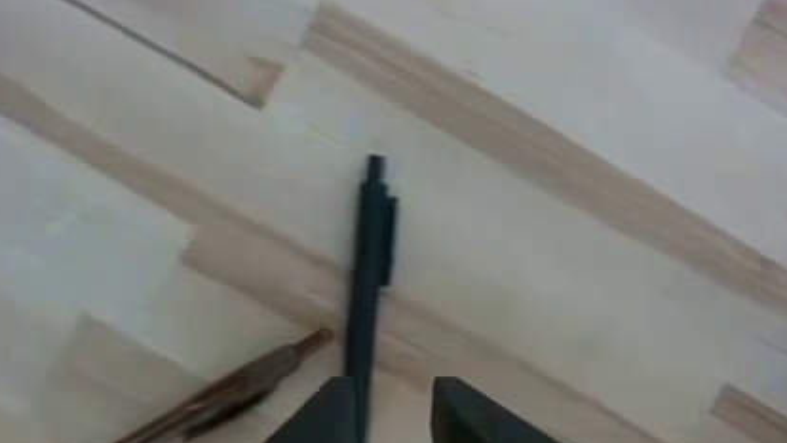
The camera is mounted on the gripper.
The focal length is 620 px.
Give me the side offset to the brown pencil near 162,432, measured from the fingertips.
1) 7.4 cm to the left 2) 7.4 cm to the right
1)

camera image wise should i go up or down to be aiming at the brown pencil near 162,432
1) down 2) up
1)

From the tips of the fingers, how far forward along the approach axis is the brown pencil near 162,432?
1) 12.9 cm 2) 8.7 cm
2)

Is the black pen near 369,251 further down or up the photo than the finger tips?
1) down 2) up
2)

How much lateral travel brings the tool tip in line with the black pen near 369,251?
0.3 cm to the left.

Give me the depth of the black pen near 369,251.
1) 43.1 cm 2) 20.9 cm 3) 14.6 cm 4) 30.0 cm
2)

